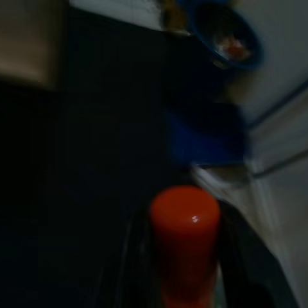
### what is distance of the orange-capped bottle at (185,241) to the camera
Tell me briefly.
The camera is 7.9 cm from the orange-capped bottle at (185,241).

### How far from the camera would you say the spot at pixel (287,118) is? Tell me briefly.
Approximately 82.0 cm.

### I'm trying to figure out if the spot at pixel (192,164) or the spot at pixel (157,201) is closer to the camera. Which? Tell me briefly.
The spot at pixel (157,201) is closer.

